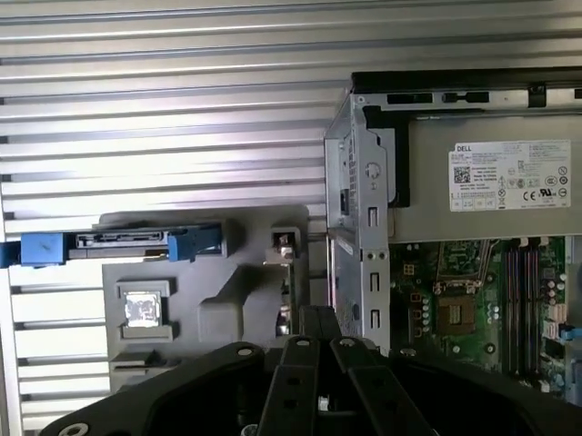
the surface at (169, 240) to the ram seen at (288, 284) dist - 0.120 meters
the ram seen at (288, 284) vs the surface at (239, 355) depth delta - 0.191 meters
the surface at (169, 240) depth estimate - 0.213 meters
the surface at (397, 143) distance to camera - 0.207 meters
depth reading for the surface at (495, 134) - 0.221 meters
real distance the surface at (174, 180) to the surface at (239, 355) - 0.298 meters
the surface at (565, 30) z-depth - 0.368 meters
